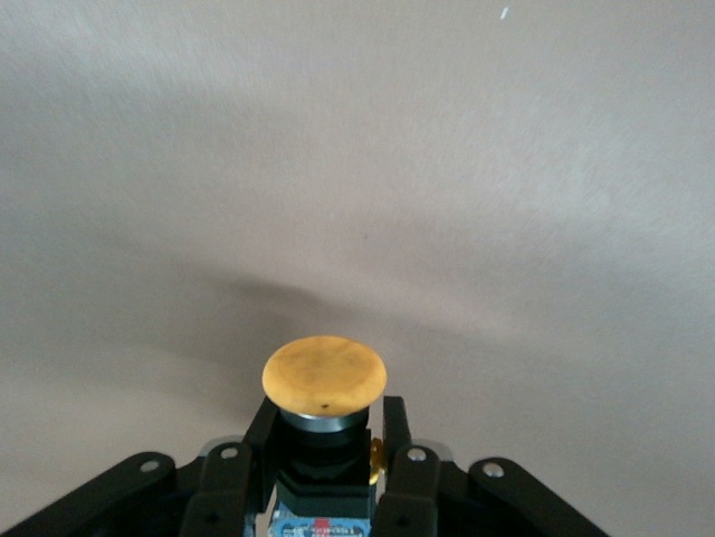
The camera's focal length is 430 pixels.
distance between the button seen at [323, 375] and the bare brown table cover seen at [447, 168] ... 11.1 cm
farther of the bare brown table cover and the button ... the bare brown table cover
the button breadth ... 3.8 cm
